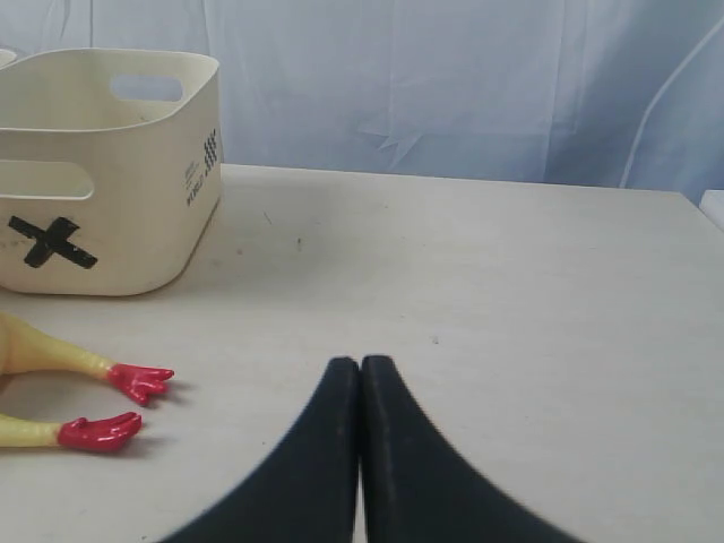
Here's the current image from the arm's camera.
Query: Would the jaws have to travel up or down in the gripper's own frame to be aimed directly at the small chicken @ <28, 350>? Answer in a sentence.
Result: In the tool frame, pointing straight at the small chicken @ <28, 350> requires the gripper to move down.
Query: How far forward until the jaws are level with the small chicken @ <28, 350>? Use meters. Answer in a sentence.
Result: The approach-axis offset between the TCP and the small chicken @ <28, 350> is 0.220 meters.
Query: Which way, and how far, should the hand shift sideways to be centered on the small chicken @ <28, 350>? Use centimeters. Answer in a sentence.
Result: Laterally, the small chicken @ <28, 350> lies away from the gripper tips by 21.2 centimeters to the left.
